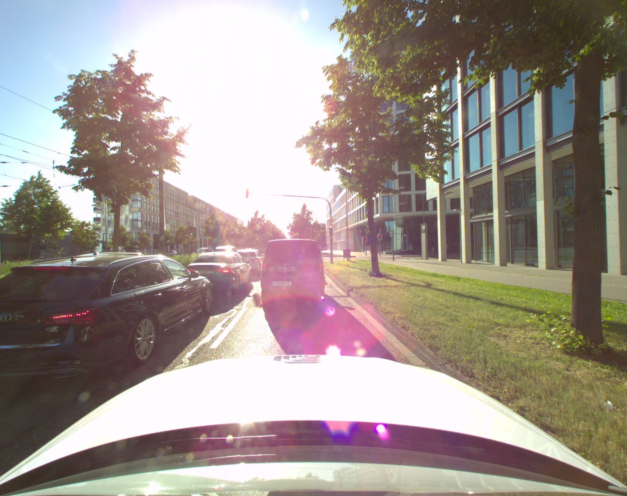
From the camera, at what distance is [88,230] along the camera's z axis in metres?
40.7

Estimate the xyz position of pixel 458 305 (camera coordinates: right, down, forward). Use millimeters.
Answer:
(3386, 1321, 7059)

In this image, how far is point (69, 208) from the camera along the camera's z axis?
75.1ft

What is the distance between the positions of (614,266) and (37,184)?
50.0m

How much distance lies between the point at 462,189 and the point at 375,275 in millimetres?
16830

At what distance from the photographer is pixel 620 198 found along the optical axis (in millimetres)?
13918

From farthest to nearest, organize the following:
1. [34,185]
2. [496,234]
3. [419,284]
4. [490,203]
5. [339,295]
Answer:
[34,185] > [490,203] > [496,234] > [419,284] > [339,295]

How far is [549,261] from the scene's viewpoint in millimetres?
17676

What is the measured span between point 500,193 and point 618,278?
397 inches

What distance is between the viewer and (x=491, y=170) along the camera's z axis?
22.4 m

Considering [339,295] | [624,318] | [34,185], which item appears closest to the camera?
[624,318]

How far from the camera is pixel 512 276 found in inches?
579

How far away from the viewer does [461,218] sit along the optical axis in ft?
84.0

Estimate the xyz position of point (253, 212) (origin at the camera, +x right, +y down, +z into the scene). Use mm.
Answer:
(-14582, -8433, 68723)

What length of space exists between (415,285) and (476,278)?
5.63 meters

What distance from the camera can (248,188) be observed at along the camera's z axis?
23.0 meters

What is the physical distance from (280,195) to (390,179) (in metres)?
11.7

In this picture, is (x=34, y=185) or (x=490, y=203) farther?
(x=34, y=185)

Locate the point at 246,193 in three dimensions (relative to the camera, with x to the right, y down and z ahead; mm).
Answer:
(-5493, -4407, 23032)

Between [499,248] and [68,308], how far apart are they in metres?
24.4

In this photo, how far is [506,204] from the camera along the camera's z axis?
21394 millimetres

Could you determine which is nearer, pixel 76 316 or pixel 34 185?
pixel 76 316

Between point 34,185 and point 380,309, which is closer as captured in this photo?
point 380,309
